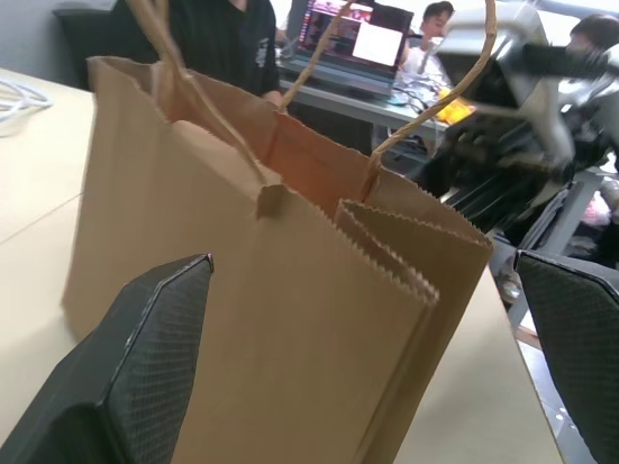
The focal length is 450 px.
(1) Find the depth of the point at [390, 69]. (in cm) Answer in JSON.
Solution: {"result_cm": 125.4}
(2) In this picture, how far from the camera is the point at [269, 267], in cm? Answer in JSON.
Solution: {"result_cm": 13.5}
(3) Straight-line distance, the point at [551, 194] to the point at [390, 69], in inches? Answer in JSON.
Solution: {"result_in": 43.1}
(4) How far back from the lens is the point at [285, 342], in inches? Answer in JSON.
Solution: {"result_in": 5.2}
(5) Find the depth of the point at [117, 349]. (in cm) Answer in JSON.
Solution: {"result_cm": 6.1}
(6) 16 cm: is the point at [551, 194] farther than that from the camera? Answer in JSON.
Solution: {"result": true}
